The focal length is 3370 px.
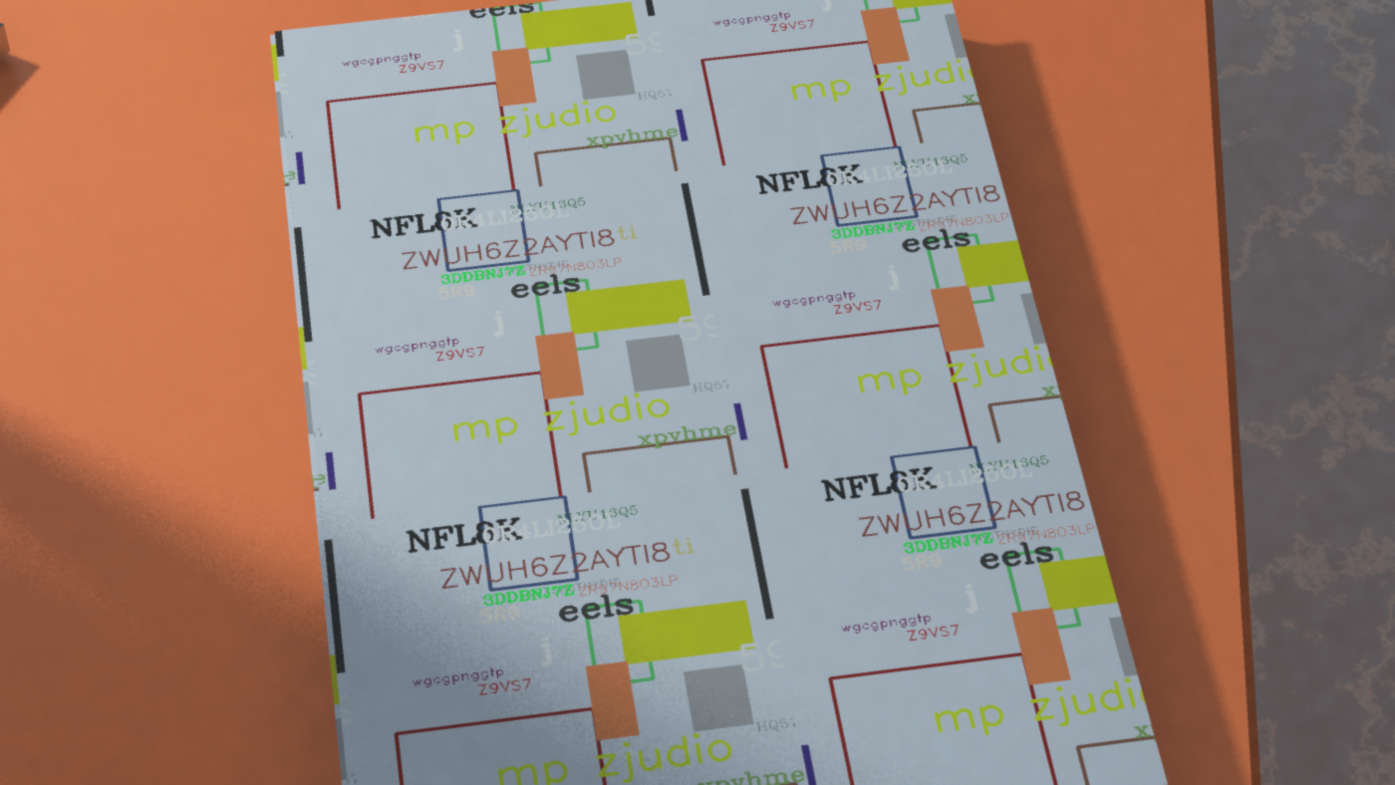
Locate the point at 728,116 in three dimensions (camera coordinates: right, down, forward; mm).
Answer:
(6, -55, 675)

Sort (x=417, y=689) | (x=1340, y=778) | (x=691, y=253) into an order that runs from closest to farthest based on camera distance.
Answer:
(x=417, y=689) < (x=691, y=253) < (x=1340, y=778)

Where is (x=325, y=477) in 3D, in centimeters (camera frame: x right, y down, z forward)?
(-6.8, 1.6, 61.9)

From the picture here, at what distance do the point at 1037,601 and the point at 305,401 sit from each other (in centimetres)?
14.2

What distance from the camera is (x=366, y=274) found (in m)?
0.650

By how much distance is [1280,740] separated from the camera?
1.337 m

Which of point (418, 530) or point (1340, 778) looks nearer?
point (418, 530)

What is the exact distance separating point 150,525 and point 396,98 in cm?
10.3

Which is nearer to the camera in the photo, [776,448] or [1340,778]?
[776,448]

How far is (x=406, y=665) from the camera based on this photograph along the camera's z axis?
0.593 m

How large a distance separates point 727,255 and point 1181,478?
9.7cm

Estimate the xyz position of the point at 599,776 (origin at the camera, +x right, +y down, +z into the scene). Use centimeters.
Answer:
(-1.7, 6.6, 57.8)

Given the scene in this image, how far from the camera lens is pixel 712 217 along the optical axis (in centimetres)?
65.8

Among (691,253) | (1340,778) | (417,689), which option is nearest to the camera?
(417,689)

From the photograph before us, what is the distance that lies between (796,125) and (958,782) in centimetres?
15.6

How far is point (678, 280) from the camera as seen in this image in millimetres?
648

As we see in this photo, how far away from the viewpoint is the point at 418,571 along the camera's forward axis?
60.6 cm

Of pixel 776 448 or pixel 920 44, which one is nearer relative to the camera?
pixel 776 448

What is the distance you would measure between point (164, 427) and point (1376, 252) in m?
0.940

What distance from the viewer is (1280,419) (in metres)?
1.438

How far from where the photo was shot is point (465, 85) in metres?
0.681

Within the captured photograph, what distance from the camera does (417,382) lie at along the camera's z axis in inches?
24.92

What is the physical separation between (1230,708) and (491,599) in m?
0.135
